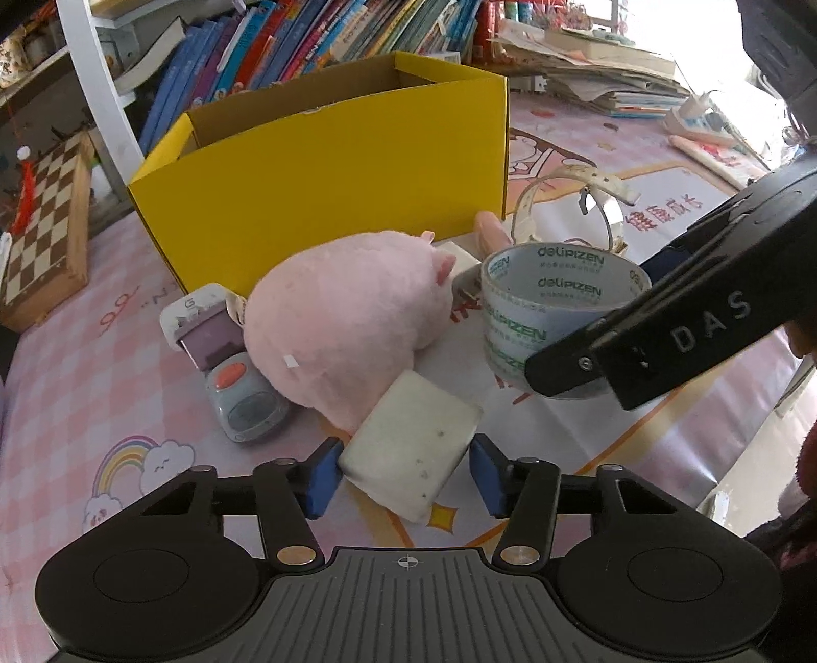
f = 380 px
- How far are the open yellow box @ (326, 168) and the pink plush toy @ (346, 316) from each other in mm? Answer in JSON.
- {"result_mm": 111}
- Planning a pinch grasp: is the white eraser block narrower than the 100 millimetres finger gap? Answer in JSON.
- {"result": true}
